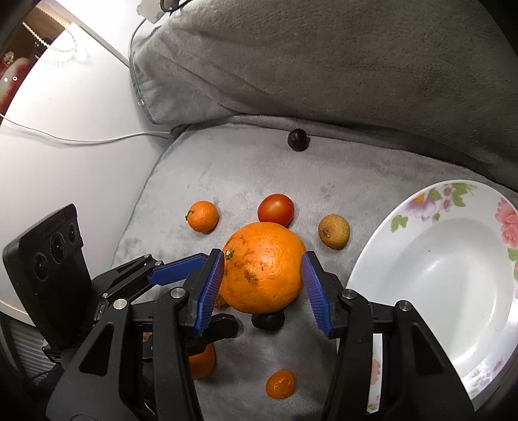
Camera directions only: what left/right, up/down and forward/back move takes the large orange at (x=261, y=281) to the red tomato at (x=277, y=208)? Report lengths in mm. No need to be exact. -> right by 14, up by 44, forward by 52
Does the width of the small orange at (x=202, y=217) exceed 73 mm? Yes or no? -> No
which way does the white floral plate at (x=421, y=250) need to move to get to the large orange at (x=261, y=281)? left or right? -> left
To place the large orange at (x=261, y=281) at the small orange at (x=202, y=217), would a person move it down or up in the picture? -> up
